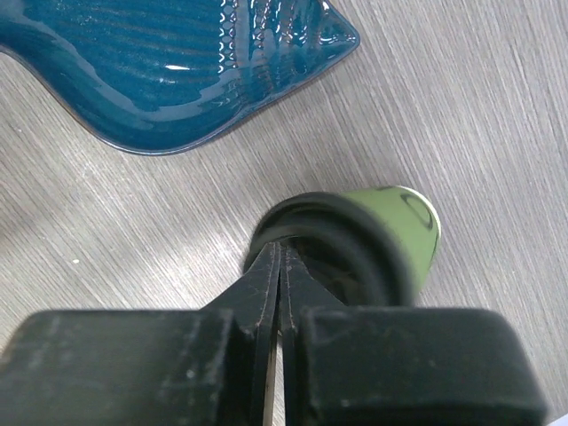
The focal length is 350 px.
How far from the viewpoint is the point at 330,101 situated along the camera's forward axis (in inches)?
9.60

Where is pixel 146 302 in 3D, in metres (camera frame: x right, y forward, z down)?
(-0.104, 0.260, 0.067)

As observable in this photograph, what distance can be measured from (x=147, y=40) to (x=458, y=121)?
0.223 metres

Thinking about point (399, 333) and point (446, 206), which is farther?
point (446, 206)

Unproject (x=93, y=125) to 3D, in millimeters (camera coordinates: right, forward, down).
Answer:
(-111, 200, -50)

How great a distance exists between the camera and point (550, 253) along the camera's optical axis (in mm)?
300

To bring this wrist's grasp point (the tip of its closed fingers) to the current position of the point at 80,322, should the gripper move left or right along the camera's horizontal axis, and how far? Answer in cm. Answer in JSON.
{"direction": "left", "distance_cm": 1.7}

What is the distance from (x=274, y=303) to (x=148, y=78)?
18.3 centimetres

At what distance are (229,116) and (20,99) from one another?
0.440ft

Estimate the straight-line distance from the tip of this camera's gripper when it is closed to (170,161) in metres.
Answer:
0.129

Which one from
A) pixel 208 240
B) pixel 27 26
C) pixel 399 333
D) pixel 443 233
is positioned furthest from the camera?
pixel 443 233

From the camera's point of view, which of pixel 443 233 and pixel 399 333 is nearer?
pixel 399 333

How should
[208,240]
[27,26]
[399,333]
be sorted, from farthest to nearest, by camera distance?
[208,240] → [27,26] → [399,333]

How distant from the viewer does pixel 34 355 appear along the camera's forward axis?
0.031m

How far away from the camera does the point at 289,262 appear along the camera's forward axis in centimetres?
11.9

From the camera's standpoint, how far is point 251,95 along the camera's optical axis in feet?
0.691

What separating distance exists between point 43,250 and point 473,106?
1.079 ft

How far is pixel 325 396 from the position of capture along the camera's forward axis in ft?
0.097

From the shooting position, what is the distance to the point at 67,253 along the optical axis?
243mm

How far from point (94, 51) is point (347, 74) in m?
0.161

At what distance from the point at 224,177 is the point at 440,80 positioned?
0.172 metres

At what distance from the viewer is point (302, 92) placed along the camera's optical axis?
0.240 m

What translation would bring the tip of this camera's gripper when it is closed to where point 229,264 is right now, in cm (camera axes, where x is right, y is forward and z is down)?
(-3.9, 11.2, 2.1)

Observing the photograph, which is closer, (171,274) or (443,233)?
(171,274)

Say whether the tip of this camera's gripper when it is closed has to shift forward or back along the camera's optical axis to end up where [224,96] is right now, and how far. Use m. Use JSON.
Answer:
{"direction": "forward", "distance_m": 0.063}

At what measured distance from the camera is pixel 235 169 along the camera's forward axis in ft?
0.807

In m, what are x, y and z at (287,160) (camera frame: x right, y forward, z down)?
(0.001, 0.250, -0.038)
